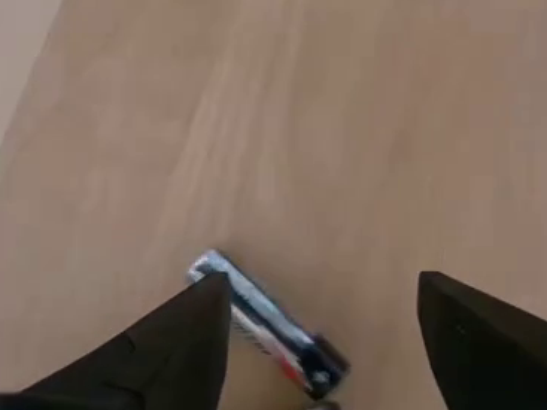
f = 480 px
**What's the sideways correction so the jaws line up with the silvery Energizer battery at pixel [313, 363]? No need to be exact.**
2mm to the left

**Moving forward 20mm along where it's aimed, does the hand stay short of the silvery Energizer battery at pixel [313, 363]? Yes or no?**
no

